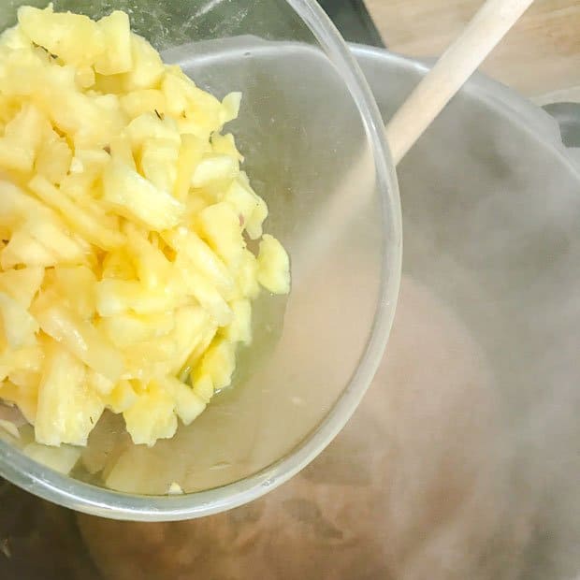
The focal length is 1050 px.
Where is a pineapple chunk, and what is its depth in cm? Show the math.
Pixel: (65, 401)
Edges: (60, 344), (66, 442)
Apparent size = √((66 - 60)² + (442 - 344)²) = 98 px
Real size ≈ 3.5 cm
Depth = focal length × real size / apparent size = 1050 × 3.5 / 98 = 37.5 cm
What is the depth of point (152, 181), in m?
0.378
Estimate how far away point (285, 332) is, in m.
0.459
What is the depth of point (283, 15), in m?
0.449
